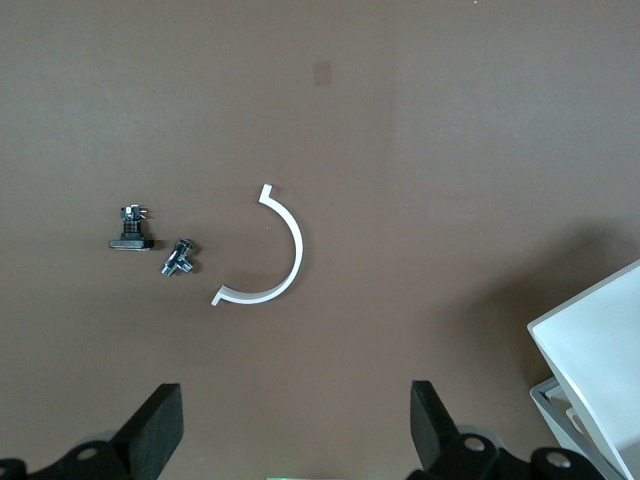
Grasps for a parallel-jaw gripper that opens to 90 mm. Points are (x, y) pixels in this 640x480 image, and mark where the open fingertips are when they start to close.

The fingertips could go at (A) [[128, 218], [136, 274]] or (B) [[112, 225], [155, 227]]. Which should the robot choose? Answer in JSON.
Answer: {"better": "B", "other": "finger_hits_object"}

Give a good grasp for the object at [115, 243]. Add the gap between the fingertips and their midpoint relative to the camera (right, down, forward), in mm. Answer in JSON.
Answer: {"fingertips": [[106, 235], [158, 238]], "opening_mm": 79, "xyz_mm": [-283, -11, 573]}

